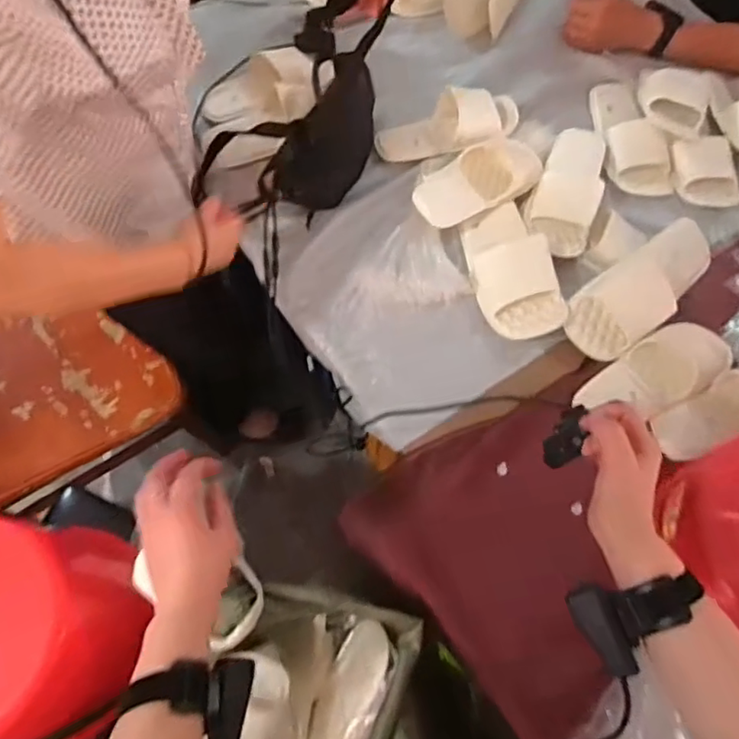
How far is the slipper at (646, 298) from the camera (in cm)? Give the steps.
Edge pixels: (571, 342), (707, 240)
Physical span across the line of sight ≈ 24.8 cm
Span in the image = √((707 - 571)² + (342 - 240)²) = 170 px
Focal length ≈ 600 px
Depth = focal length · physical span / span in the image = 600 · 24.8 / 170 = 87.5 cm
